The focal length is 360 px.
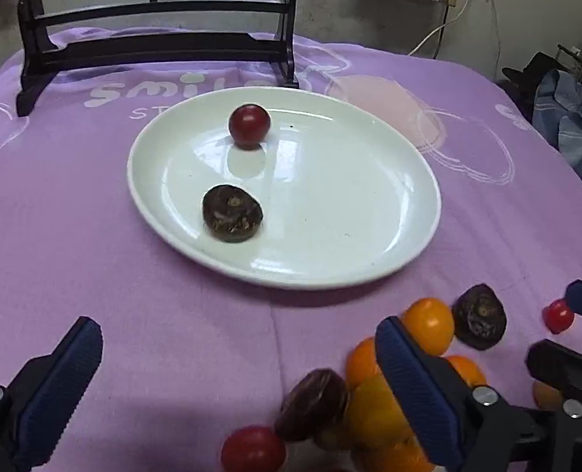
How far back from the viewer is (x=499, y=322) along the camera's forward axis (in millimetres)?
225

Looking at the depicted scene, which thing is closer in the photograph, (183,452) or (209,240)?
(183,452)

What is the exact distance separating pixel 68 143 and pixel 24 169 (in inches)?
2.15

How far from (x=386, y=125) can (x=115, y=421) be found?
13.58 inches

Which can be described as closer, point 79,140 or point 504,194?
point 79,140

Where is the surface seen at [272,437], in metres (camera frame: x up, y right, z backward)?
(-0.097, -0.006, -0.154)

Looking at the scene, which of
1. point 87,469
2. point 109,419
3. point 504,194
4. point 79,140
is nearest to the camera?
point 87,469

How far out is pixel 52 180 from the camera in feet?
0.871

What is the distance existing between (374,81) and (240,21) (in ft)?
2.243

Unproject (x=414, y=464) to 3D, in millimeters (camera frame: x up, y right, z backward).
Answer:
(-115, 67, -149)

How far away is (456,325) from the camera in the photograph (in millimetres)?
233

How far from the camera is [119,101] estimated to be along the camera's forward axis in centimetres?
35.9

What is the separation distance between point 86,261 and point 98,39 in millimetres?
330

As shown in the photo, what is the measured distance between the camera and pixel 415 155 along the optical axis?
0.321m

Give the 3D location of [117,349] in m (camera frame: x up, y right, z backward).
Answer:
(-0.069, -0.101, -0.188)

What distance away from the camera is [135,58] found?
1.300 feet

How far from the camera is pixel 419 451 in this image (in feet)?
0.495

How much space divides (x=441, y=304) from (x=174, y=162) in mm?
239

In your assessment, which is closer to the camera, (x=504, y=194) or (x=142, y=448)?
(x=142, y=448)

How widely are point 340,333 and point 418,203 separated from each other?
0.134m

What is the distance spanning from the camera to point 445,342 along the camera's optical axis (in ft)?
0.686

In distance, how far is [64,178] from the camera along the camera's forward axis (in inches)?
10.62

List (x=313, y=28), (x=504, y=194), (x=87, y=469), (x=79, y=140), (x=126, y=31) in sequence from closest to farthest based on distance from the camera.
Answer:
(x=87, y=469) < (x=79, y=140) < (x=504, y=194) < (x=126, y=31) < (x=313, y=28)
